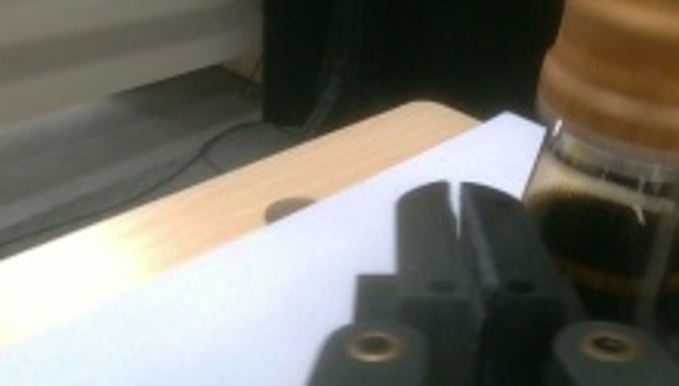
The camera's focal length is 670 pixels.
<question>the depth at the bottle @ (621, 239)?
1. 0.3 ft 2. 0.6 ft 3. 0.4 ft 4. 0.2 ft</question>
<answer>3</answer>
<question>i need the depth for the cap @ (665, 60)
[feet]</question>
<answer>0.3 ft</answer>
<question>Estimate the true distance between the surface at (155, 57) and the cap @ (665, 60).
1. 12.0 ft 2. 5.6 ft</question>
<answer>2</answer>
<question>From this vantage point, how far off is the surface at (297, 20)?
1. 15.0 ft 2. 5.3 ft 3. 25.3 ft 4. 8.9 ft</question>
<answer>2</answer>
